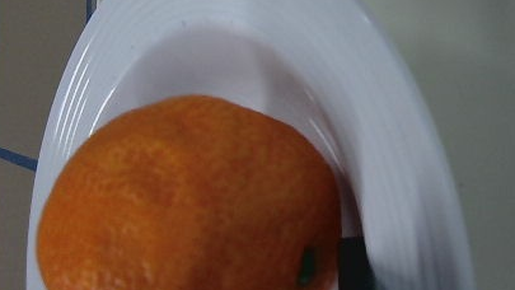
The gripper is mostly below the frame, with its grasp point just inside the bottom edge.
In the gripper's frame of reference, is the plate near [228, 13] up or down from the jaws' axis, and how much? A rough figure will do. Shift 0.07 m up.
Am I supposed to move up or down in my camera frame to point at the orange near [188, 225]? Move the hand up.
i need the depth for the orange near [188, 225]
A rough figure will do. Roughly 0.14 m from the viewpoint.
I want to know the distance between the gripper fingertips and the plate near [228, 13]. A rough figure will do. I estimate 0.08 m.
